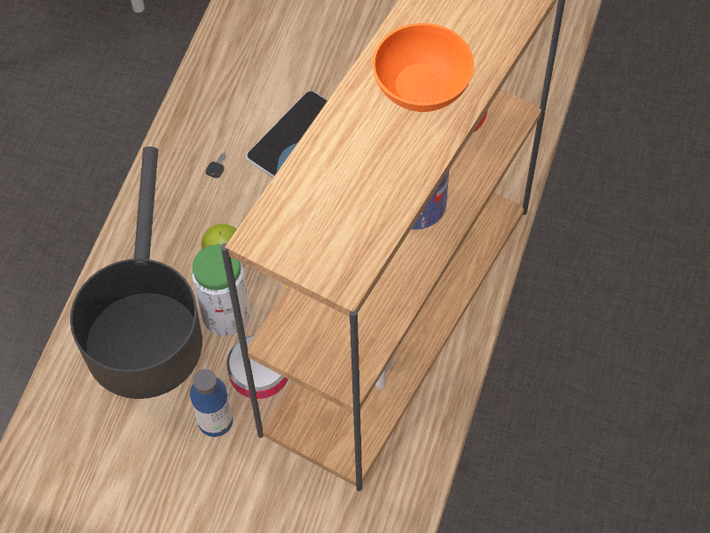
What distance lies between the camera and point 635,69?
10.843 ft

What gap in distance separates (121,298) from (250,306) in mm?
184

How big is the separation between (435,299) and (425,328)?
0.153 feet

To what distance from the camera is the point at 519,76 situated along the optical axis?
7.176 feet

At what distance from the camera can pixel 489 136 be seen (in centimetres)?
181.6

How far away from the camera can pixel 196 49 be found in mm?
2222

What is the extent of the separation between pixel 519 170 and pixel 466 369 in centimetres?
33.7

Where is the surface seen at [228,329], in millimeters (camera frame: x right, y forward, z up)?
(-175, 1956, -87)

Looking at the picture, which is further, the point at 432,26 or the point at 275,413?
the point at 275,413

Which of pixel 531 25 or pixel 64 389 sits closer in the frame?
pixel 531 25

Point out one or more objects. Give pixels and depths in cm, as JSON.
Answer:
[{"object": "bottle", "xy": [210, 403], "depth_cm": 181.9}, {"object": "bowl", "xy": [422, 67], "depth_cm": 155.7}]

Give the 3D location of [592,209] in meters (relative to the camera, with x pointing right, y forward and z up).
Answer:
(0.525, 3.124, 0.127)

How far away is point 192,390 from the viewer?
1.827 metres

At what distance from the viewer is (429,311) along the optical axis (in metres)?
1.976

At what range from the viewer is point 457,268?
2008mm

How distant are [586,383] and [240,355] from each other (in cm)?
118.7

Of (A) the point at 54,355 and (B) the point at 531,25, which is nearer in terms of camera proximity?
(B) the point at 531,25

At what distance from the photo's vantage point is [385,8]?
2256 mm
